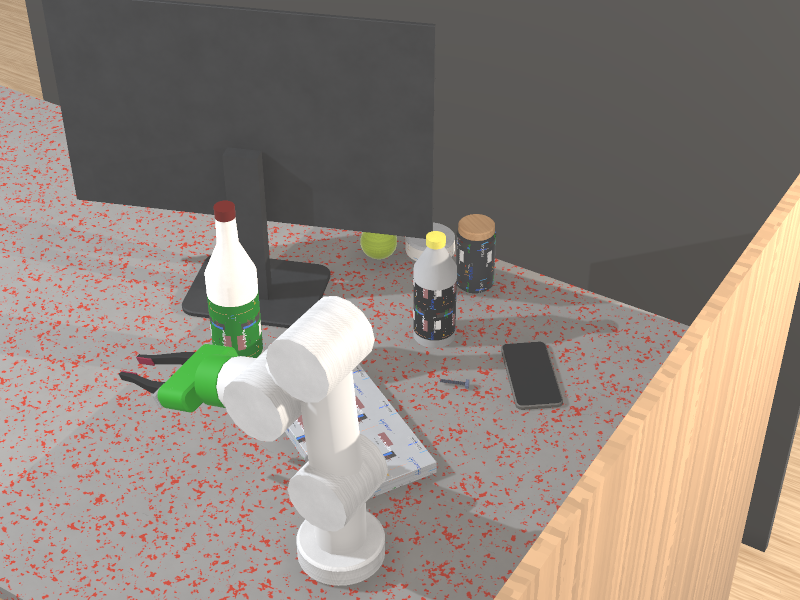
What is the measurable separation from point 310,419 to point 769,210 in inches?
40.33

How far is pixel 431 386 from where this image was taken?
2053 mm

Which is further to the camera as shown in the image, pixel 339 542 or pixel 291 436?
pixel 291 436

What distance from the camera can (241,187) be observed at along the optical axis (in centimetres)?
208.1

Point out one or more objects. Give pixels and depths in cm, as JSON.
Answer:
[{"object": "bottle", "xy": [232, 289], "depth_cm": 194.7}, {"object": "jar", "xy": [475, 253], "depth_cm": 218.1}]

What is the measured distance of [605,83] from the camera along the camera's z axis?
230.9 cm

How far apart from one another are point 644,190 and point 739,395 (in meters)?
0.581

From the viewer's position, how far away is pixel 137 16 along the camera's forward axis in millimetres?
1965

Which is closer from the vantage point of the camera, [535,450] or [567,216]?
[535,450]

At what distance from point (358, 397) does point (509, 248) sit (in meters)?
0.728

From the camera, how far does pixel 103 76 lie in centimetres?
204.0

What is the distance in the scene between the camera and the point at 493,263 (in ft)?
7.268

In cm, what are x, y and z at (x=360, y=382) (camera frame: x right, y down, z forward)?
(-5.9, 12.4, 202.6)

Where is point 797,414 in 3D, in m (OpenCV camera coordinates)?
(0.727, 0.210, 2.463)

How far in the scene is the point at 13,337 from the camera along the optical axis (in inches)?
84.60

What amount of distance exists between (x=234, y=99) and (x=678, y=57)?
736mm

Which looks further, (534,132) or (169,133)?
(534,132)

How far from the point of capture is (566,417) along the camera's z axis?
1.997 meters
